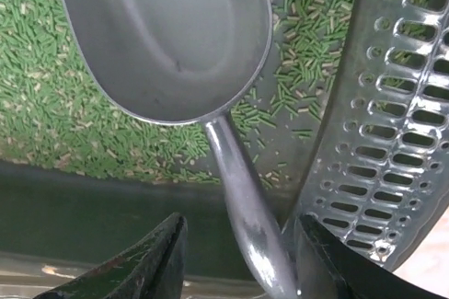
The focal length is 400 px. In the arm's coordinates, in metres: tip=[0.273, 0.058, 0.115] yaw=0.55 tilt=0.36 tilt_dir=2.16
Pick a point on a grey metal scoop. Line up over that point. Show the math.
Grey metal scoop: at (168, 1)
Going straight down, the gripper lands at: (245, 184)
Gap right in the picture ≈ -0.035 m
Gap up in the picture ≈ 0.069 m
Picture right, in the arm's axes = (cos(yaw), sin(yaw)) = (cos(0.55), sin(0.55)) = (0.853, 0.523)
Picture up, in the arm's axes = (-sin(yaw), cos(yaw)) = (-0.523, 0.853)
Move = gap right × picture right + gap up × picture up = -0.035 × (0.853, 0.523) + 0.069 × (-0.523, 0.853) = (-0.066, 0.041) m
Target = tip + move = (0.273, 0.058) + (-0.066, 0.041) = (0.207, 0.099) m
Distance to move = √((-0.066)² + 0.041²) = 0.078 m
Lined up to begin with (within 0.02 m)? 0.078 ≥ 0.02, so no
